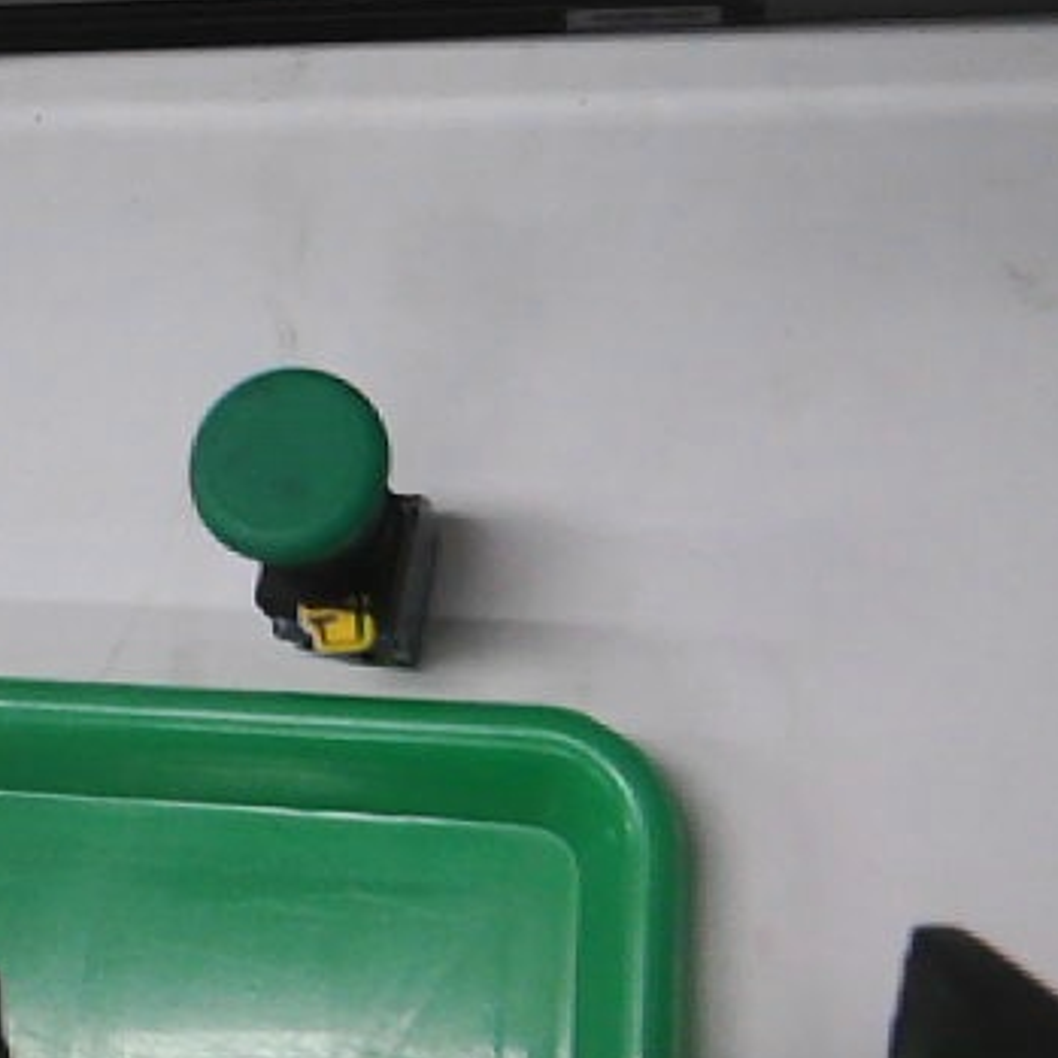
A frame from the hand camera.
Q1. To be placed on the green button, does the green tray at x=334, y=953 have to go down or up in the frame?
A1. Up

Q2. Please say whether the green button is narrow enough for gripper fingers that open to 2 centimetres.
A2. No

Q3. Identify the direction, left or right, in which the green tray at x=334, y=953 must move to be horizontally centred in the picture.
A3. Right

